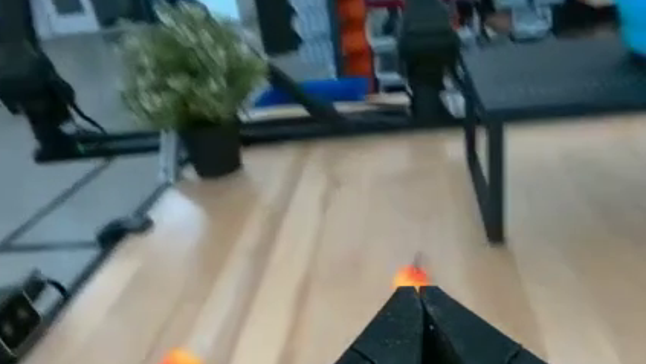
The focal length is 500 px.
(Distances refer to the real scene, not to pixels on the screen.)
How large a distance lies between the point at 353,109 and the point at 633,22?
0.463 metres

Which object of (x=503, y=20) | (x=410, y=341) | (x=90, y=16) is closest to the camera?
(x=410, y=341)

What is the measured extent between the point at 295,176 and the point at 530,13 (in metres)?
1.901

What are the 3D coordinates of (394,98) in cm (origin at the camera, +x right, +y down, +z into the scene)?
(12.7, -14.5, 86.6)

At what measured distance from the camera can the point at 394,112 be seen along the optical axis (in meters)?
0.779

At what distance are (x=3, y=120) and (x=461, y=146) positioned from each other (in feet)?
15.865

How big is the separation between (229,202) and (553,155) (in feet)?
1.353

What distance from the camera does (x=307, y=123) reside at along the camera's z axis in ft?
2.609

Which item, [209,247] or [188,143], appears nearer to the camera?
[209,247]

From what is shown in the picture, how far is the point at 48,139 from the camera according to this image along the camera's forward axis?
833 millimetres

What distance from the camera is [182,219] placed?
1.975ft

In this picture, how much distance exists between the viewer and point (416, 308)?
0.291 feet

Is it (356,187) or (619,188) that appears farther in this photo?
(356,187)

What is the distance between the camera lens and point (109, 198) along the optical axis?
2.792 metres

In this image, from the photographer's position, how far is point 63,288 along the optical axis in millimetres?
498

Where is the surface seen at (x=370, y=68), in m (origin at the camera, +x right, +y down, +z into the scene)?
(0.272, -0.634, 2.796)

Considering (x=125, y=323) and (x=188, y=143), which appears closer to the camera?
(x=125, y=323)

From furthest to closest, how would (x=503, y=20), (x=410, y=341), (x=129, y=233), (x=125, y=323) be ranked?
(x=503, y=20), (x=129, y=233), (x=125, y=323), (x=410, y=341)

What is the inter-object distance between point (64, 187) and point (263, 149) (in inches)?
103.43

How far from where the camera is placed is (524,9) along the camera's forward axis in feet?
7.020

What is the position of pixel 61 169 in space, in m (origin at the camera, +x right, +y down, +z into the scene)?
(-1.660, -0.076, 3.300)

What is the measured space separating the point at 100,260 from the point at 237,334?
0.224m

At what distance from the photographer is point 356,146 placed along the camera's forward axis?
2.389 ft
